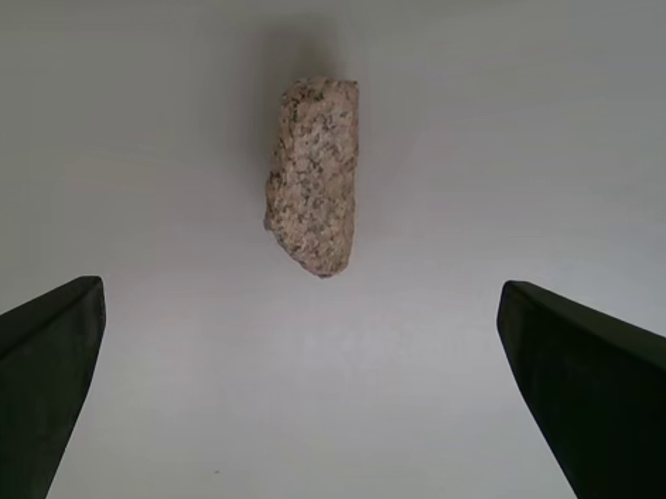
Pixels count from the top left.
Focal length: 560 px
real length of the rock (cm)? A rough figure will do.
6
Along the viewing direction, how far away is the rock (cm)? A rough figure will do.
16
